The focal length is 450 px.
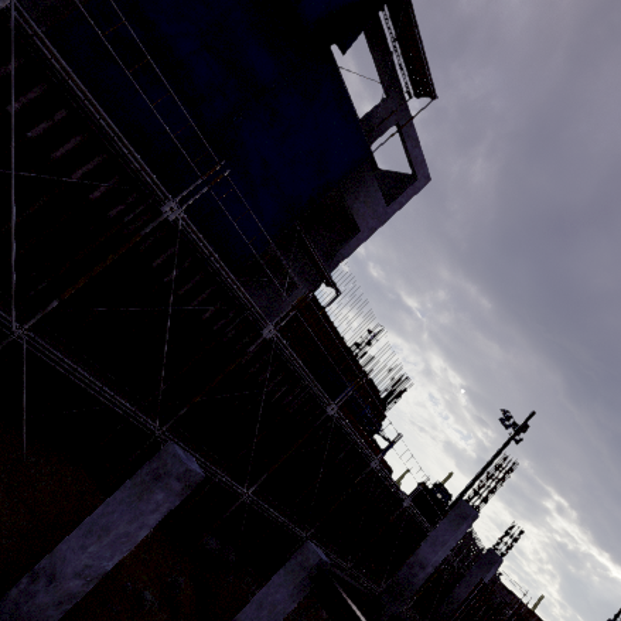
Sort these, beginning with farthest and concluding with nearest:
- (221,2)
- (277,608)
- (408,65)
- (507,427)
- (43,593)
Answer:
1. (507,427)
2. (408,65)
3. (221,2)
4. (277,608)
5. (43,593)

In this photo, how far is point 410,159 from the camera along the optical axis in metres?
21.8

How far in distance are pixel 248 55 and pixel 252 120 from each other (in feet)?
5.77

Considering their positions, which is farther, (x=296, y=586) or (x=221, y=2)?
(x=221, y=2)

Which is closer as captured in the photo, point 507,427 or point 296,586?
point 296,586

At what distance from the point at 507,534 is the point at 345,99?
18.2 metres

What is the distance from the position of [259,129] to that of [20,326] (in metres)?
9.70

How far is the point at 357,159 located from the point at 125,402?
12338mm

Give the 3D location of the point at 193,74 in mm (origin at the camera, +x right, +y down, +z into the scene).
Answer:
(-3305, -6730, 14232)

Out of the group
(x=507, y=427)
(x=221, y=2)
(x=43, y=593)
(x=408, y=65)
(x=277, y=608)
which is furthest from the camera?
(x=507, y=427)

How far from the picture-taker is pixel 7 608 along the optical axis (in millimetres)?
6751

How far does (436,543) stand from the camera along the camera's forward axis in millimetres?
13659

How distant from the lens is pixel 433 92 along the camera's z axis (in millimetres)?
19112

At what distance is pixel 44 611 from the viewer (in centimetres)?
675

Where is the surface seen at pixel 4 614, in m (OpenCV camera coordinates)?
(-4.52, 4.54, 6.70)

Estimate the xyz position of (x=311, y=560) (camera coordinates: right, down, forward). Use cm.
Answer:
(5, 592, 1014)

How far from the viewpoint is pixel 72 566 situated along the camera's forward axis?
6.77 m

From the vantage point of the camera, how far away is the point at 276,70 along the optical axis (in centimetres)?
1545

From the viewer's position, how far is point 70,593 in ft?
22.6

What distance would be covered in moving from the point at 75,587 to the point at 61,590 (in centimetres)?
19

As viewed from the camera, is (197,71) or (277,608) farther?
(197,71)

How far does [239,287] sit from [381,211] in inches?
476

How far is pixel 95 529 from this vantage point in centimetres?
704
